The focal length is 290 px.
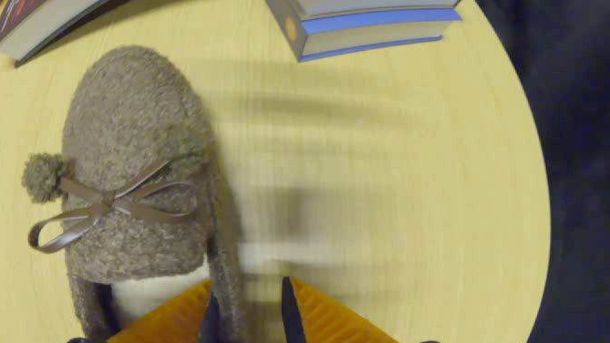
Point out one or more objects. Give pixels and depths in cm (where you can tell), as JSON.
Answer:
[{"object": "pale wooden table", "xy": [387, 190], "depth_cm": 20.3}, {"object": "fuzzy brown bow-tied slipper", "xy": [133, 180]}]

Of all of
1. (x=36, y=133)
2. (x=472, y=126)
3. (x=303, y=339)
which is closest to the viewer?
(x=303, y=339)

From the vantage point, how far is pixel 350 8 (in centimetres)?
17.5

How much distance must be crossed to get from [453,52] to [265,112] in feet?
0.719

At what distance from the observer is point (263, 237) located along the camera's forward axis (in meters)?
0.178

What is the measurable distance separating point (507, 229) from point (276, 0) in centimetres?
30.6

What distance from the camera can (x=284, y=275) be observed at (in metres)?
0.175

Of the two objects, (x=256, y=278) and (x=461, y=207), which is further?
(x=461, y=207)

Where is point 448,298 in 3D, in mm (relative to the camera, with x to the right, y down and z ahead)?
(117, 116, 192)

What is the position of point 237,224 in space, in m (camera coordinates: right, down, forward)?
(-0.041, 0.038, 0.176)

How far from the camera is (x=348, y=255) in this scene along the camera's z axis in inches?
7.30

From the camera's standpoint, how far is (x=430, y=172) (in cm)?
21.4

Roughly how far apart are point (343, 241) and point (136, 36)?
24.8cm

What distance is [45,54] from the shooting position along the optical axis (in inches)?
6.65

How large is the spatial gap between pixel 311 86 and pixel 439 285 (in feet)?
0.663

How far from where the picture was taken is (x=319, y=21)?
178 mm

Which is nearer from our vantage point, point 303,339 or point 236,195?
point 303,339

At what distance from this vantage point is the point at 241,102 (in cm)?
19.8
